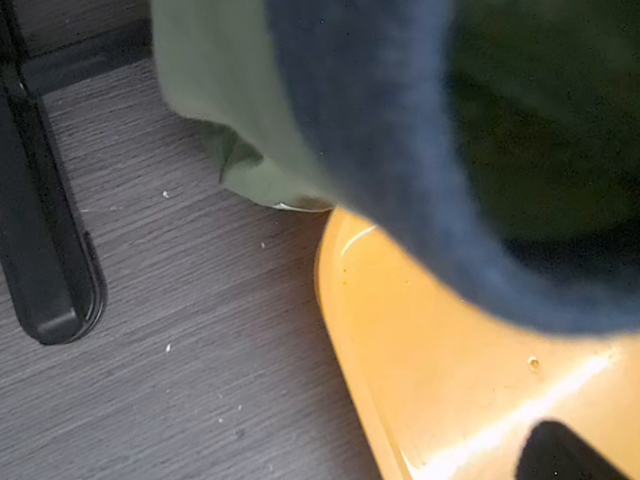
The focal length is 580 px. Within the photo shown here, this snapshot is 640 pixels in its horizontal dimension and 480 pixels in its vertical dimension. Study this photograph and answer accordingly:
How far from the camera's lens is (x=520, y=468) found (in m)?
0.104

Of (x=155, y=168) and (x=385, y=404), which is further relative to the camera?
(x=385, y=404)

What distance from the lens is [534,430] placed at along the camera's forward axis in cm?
10.2

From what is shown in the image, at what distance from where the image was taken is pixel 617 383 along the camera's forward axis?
358mm

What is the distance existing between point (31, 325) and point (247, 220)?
118 mm

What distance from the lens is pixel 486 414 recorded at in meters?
0.338

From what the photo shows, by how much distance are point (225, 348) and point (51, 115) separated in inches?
5.81

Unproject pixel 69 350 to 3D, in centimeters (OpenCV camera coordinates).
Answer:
(-12.5, 5.0, 28.8)

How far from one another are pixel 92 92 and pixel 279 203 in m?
0.122

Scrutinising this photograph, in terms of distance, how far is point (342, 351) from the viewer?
0.250m

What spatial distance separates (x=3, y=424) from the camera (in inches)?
10.97

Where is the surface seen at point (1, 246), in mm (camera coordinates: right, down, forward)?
(-145, 3, 251)

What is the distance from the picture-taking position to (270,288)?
0.317 meters

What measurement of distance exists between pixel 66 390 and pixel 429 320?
18.8cm

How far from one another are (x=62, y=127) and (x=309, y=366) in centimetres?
17.6

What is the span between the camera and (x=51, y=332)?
0.251 meters

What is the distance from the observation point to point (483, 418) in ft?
1.108

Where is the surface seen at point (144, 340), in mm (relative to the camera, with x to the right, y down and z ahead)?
(-90, 46, 298)

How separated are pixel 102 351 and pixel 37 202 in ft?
0.266
